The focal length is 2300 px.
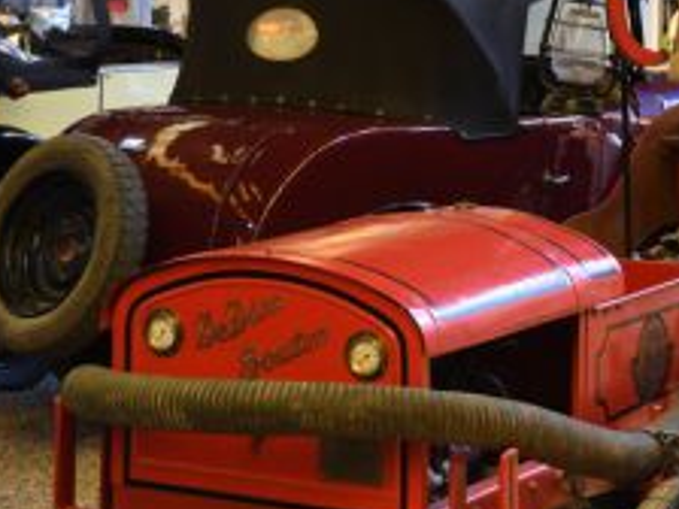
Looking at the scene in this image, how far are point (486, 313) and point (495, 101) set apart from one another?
339 centimetres

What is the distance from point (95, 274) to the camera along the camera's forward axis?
284 inches

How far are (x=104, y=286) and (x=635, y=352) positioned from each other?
2.49m

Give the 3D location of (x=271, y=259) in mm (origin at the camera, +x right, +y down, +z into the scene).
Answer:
(-134, 9, 4541)

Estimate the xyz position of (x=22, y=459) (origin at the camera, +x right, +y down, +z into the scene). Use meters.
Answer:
(-1.08, 0.70, 7.97)

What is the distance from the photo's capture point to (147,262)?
292 inches

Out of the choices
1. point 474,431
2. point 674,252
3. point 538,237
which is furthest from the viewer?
point 674,252

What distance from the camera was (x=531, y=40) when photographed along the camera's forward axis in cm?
1528

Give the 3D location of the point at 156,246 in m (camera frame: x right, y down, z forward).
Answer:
(-0.59, -0.02, 7.44)

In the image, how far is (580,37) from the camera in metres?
8.98

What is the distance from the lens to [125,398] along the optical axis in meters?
4.49

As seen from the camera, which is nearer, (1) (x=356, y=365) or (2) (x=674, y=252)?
(1) (x=356, y=365)

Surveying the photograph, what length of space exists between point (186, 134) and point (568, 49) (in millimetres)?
1975

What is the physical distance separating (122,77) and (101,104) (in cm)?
24

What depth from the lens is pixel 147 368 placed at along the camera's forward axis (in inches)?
184

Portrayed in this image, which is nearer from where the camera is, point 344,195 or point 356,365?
point 356,365

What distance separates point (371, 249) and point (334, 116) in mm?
3170

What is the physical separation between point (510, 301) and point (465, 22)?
3.22 metres

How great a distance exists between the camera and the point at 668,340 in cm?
525

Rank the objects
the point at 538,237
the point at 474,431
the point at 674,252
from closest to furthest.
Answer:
the point at 474,431
the point at 538,237
the point at 674,252

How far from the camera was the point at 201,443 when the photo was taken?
15.1 feet

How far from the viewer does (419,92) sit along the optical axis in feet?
25.4

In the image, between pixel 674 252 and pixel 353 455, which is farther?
pixel 674 252
